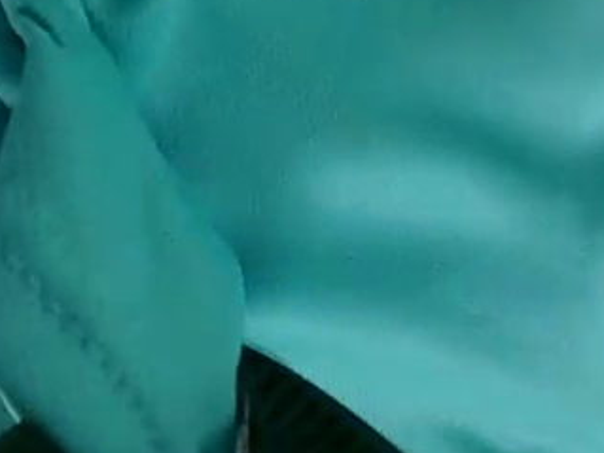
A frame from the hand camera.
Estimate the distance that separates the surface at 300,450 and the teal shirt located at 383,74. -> 67 millimeters
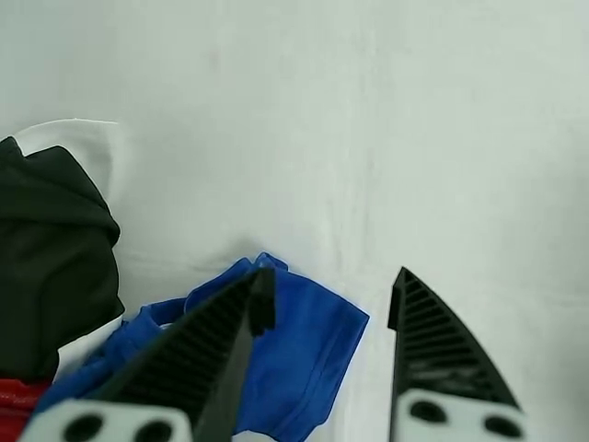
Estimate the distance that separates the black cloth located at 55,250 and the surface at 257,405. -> 154 millimeters
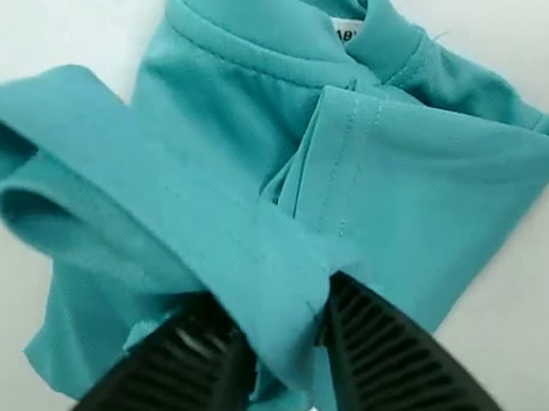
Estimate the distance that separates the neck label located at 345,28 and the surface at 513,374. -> 146 millimeters
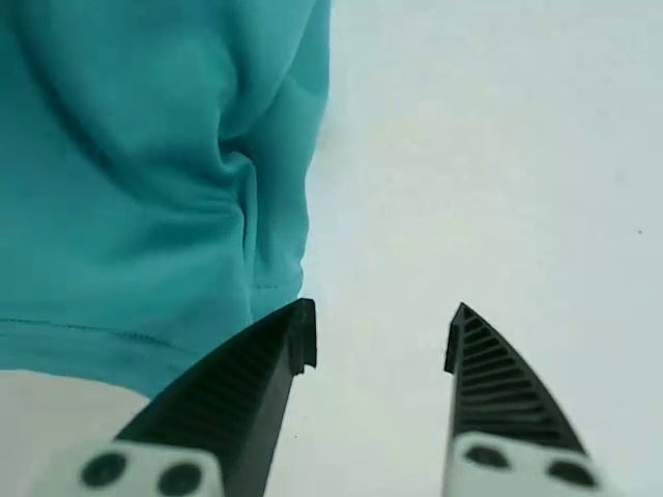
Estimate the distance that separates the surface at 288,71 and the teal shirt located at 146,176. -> 56 millimeters
